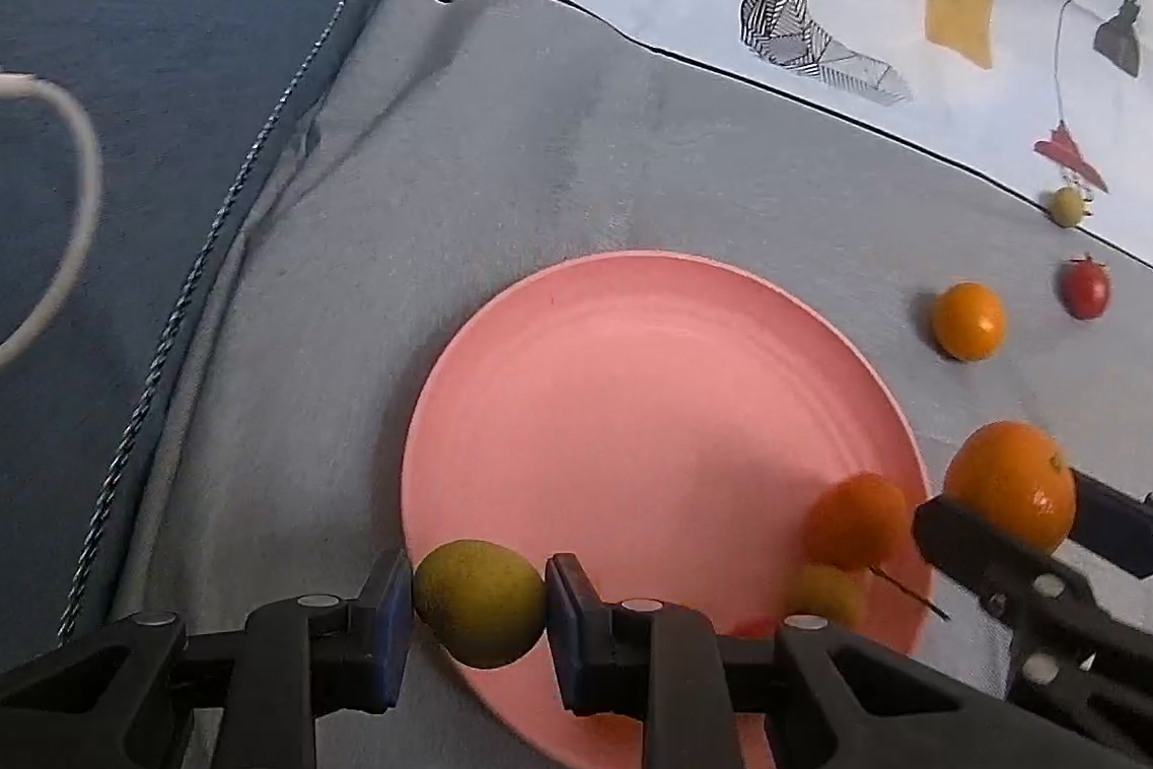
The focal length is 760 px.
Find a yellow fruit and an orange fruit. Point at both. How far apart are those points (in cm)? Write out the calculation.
Yellow fruit: pixel (483, 599), depth: about 12.7 cm
Orange fruit: pixel (1012, 476), depth: about 15.4 cm
Difference across the image: about 13.3 cm
Depth difference = 15.4 - 12.7 = 2.7 cm
Distance = sqrt(difference across the image^2 + depth difference^2) = sqrt(13.3^2 + 2.7^2) = 13.6 cm
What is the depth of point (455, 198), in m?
0.31
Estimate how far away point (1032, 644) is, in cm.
11.5
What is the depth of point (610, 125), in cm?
35.7
